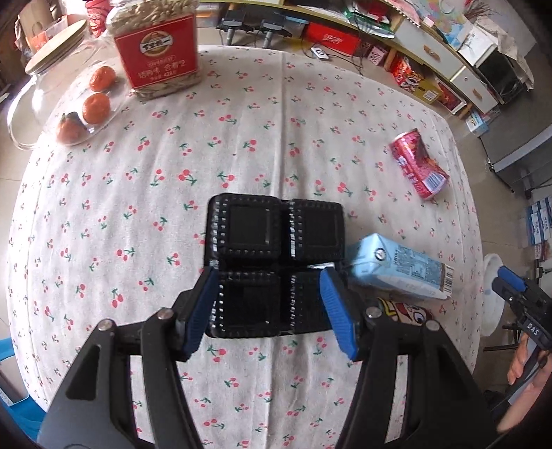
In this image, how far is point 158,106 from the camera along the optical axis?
18.9 cm

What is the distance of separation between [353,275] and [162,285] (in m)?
0.157

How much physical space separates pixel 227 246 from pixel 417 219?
22.8cm

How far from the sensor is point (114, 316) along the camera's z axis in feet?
0.443

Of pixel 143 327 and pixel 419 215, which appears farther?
pixel 419 215

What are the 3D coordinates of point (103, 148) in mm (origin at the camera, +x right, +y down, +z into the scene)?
(-185, -80, 165)

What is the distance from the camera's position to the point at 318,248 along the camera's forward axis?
0.154 meters

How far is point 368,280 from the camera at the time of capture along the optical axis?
158 mm

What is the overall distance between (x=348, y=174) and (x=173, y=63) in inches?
8.85

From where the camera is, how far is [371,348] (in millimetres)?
59

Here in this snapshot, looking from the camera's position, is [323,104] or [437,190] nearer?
[437,190]

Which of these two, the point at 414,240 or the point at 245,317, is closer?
the point at 245,317

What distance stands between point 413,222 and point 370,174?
80 mm

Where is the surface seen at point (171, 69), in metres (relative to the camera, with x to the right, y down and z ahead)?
(-0.110, -0.165, 0.165)

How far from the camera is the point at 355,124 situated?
0.786ft

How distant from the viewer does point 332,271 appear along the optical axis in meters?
0.111

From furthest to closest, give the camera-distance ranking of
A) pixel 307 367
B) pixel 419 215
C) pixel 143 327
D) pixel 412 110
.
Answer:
1. pixel 412 110
2. pixel 419 215
3. pixel 307 367
4. pixel 143 327

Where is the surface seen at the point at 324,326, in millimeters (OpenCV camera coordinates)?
(36, 76, 144)

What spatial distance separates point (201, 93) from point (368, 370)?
0.271 meters

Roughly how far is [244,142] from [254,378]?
0.216 m

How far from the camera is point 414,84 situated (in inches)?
31.20

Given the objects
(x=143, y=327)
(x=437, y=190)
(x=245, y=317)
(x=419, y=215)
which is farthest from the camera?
(x=419, y=215)

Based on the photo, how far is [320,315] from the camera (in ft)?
0.469
